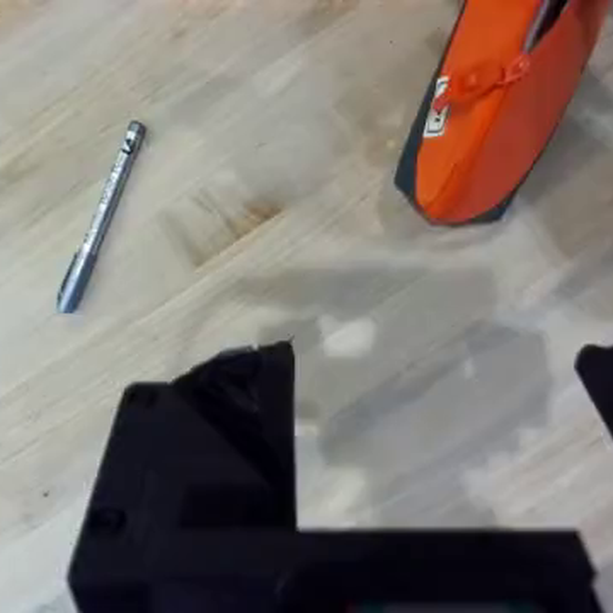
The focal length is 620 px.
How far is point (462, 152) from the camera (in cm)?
35.6
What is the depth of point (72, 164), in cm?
44.2
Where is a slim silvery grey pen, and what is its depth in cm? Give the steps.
Position in the image: (103, 217)
Edges: (63, 311), (139, 122)
Apparent size = sqrt((139 - 63)^2 + (311 - 122)^2) = 204 px
True size: about 14.3 cm
Distance from the camera = focal length * true size / apparent size = 620 * 14.3 / 204 = 43.5 cm
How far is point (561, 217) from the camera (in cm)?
42.2
